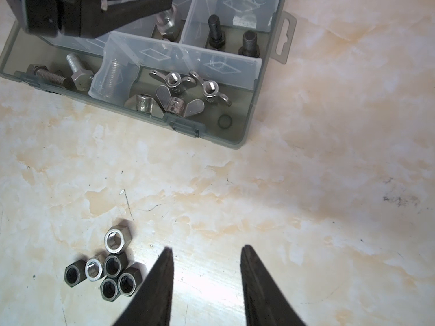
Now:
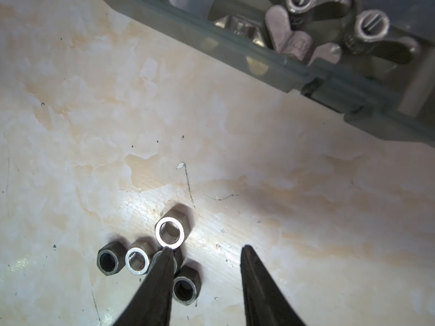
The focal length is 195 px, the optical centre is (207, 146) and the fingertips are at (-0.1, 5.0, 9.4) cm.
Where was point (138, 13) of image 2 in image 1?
[85, 101]
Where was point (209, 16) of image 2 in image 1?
[129, 94]
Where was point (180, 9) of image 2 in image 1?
[98, 99]
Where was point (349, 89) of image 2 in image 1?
[183, 126]
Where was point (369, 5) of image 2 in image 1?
[208, 78]
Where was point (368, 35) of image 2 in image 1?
[209, 94]
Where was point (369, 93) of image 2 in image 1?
[192, 126]
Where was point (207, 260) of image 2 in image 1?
[145, 258]
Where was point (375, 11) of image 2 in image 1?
[209, 81]
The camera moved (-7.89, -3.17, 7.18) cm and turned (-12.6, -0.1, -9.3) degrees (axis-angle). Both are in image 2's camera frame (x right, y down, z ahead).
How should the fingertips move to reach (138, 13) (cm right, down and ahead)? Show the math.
Match in image 1: (85, 101)
Lens distortion: small
Without the rotation = (85, 101) rotated by (12.6, 0.1, 9.3) degrees = (88, 31)
Shift in x = 88 - 138 = -50 px
Pixels from centre = 88 - 207 = -119 px
Depth = (focal length × move right - pixels from centre × move ahead) / shift = (195 × (-7.89) - (-119) × 7.18) / (-50) = (-1538.55 - (-854.42)) / (-50) = -684.13 / (-50) = 13.7 cm
Right of the camera ≈ -4.8 cm
Down from the camera ≈ -8.7 cm
From the fingertips = (right, down, depth) - fingertips = (-4.8, -8.7, 13.7) - (-0.1, 5.0, 9.4) = (-4.7, -13.7, 4.3) cm
Is that point where the fingertips would close? no
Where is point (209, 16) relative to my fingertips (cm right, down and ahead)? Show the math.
Match in image 1: (129, 94)
Lens distortion: small
Without the rotation = (129, 94) rotated by (12.6, 0.1, 9.3) degrees = (136, 31)
Shift in x = 136 - 209 = -73 px
Pixels from centre = 136 - 207 = -71 px
Depth = (focal length × move right - pixels from centre × move ahead) / shift = (195 × (-7.89) - (-71) × 7.18) / (-73) = (-1538.55 - (-509.78)) / (-73) = -1028.77 / (-73) = 14.1 cm
Right of the camera ≈ 0.1 cm
Down from the camera ≈ -8.8 cm
From the fingertips = (right, down, depth) - fingertips = (0.1, -8.8, 14.1) - (-0.1, 5.0, 9.4) = (0.2, -13.8, 4.7) cm
Is that point where the fingertips would close? no
